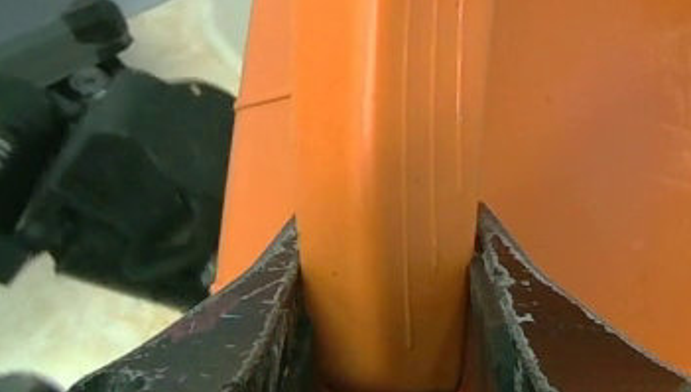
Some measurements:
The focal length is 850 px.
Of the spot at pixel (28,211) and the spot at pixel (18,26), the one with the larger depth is the spot at pixel (18,26).
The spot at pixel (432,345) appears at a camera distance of 4 inches.
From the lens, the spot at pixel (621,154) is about 11 inches away.
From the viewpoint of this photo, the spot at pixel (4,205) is 15 inches away.
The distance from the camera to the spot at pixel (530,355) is 3 inches.
